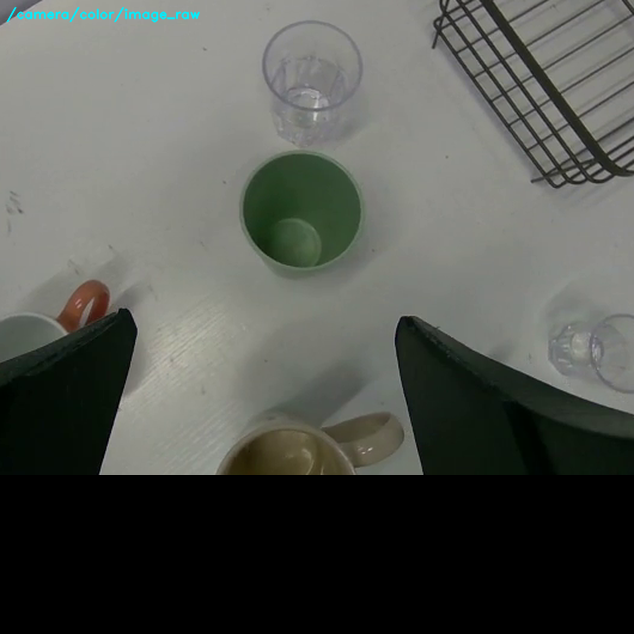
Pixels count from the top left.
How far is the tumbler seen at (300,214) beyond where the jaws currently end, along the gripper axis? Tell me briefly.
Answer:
9.5 inches.
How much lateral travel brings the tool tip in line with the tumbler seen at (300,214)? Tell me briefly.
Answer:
Probably 0.8 inches right.
